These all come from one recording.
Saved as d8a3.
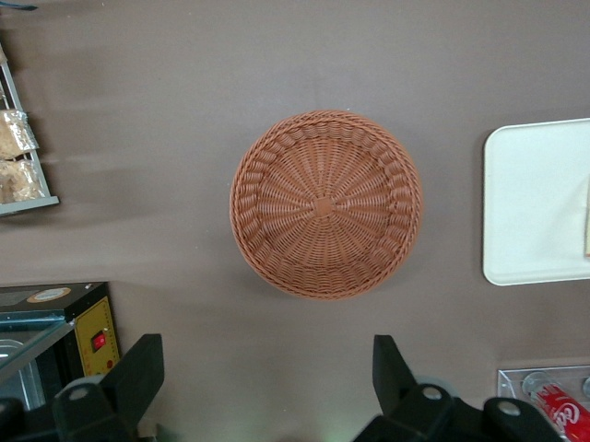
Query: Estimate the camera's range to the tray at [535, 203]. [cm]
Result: It's about 58 centimeters away.
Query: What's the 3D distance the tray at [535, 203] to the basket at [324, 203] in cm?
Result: It's about 35 centimeters.
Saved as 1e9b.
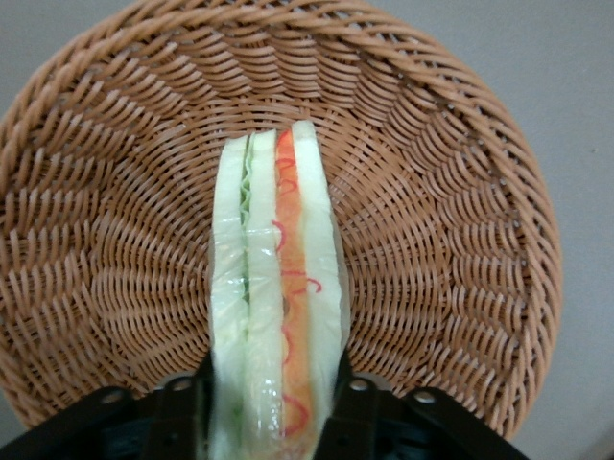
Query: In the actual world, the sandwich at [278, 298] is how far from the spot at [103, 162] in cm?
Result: Best guess: 14 centimeters.
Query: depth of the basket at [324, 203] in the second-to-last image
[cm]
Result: I'd say 59 centimeters.
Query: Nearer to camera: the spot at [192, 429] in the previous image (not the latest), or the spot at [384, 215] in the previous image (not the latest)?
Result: The spot at [384, 215] in the previous image (not the latest) is nearer.
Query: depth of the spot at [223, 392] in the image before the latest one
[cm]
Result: Its depth is about 68 centimeters.
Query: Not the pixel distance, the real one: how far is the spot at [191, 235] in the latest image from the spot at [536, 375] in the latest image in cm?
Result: Looks like 20 centimeters.
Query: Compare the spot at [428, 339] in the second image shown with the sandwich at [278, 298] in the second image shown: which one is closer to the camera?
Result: I'd say the sandwich at [278, 298] in the second image shown.
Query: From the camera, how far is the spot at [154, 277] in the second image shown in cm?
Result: About 23 centimeters.
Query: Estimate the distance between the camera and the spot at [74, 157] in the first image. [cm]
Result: It's about 59 centimeters away.
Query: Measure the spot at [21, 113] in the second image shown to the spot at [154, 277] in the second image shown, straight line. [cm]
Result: Roughly 11 centimeters.
